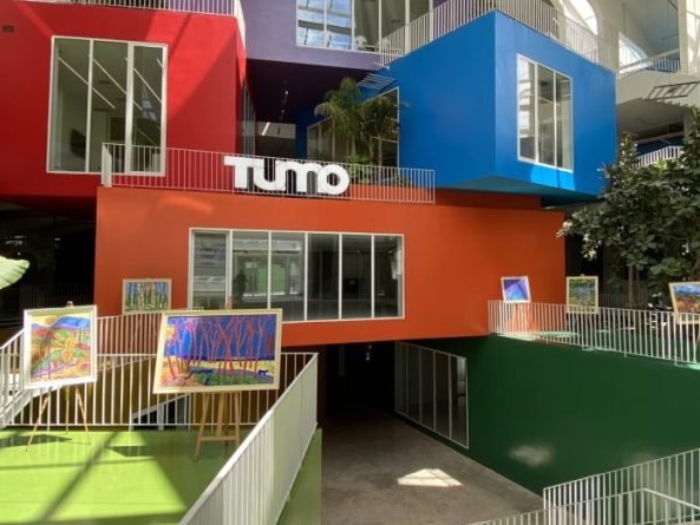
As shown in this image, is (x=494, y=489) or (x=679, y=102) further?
(x=679, y=102)

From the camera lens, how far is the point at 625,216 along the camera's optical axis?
12404 mm

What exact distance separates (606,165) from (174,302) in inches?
429

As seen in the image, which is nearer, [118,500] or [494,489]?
[118,500]

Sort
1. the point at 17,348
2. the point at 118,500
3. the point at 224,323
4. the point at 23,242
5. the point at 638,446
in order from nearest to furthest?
the point at 118,500 < the point at 224,323 < the point at 17,348 < the point at 638,446 < the point at 23,242

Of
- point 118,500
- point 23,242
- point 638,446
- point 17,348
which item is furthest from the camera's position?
point 23,242

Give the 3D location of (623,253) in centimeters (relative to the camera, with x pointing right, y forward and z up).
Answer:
(630, 1216, 23)

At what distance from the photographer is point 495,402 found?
43.9 ft

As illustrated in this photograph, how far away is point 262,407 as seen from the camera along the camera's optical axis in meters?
11.0

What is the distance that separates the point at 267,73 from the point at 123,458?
14.6 metres

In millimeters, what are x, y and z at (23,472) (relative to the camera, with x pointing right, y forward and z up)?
(-3321, 5882, -2137)

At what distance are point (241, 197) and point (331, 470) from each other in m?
6.94

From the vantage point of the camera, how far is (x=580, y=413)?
435 inches

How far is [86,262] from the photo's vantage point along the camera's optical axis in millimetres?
19161

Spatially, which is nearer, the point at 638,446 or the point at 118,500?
the point at 118,500

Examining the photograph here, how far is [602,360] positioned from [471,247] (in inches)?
175

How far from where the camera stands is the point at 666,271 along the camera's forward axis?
37.3ft

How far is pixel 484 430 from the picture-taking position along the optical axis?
13.8 metres

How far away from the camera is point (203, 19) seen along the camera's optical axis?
13.6 m

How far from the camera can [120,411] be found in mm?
8194

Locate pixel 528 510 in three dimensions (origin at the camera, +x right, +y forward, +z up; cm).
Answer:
(376, 1138, -517)

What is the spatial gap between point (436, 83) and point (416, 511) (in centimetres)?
1040

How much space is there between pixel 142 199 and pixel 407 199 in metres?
5.97
